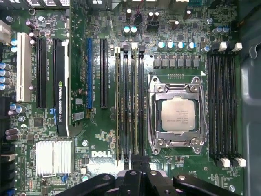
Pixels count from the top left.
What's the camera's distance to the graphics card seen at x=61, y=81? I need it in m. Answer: 0.144 m from the camera.
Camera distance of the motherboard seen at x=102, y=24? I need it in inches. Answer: 8.6 in or so.
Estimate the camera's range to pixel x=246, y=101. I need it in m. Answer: Somewhere near 0.214 m.
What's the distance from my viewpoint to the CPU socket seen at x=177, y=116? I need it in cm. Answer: Approximately 20.9 cm.
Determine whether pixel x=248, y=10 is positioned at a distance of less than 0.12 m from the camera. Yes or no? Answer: No
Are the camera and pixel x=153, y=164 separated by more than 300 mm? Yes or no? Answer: No
